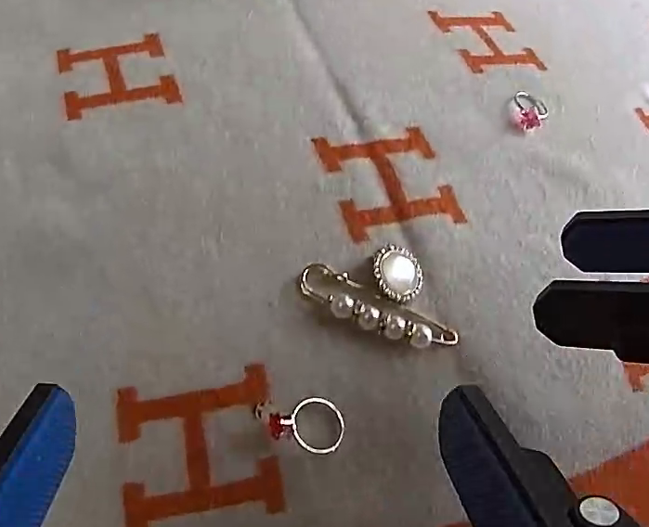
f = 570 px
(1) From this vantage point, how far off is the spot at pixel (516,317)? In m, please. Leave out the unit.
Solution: 0.188
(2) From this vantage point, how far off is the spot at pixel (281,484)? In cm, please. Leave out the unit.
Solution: 15.2
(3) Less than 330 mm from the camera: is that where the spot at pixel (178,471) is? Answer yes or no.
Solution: Yes
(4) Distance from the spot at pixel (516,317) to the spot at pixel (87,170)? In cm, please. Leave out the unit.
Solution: 15.8
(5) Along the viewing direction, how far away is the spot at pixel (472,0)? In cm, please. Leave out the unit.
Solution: 27.0
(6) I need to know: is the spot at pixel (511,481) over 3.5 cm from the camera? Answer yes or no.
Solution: Yes
